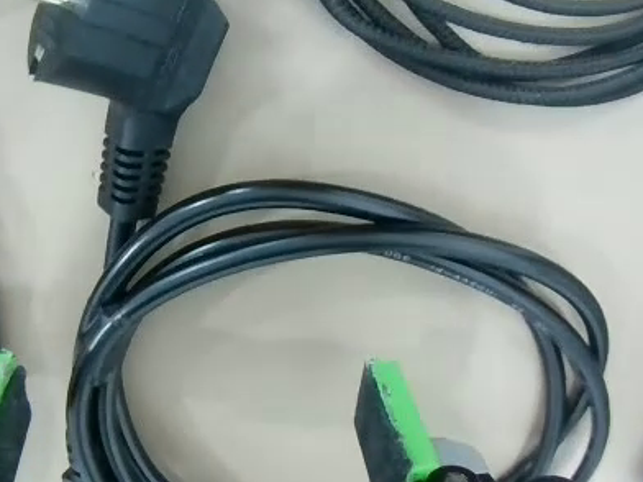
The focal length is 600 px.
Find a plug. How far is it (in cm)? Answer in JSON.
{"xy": [130, 25], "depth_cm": 10.6}
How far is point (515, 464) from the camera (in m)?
0.184
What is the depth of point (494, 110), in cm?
14.7
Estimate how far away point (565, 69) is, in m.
0.135
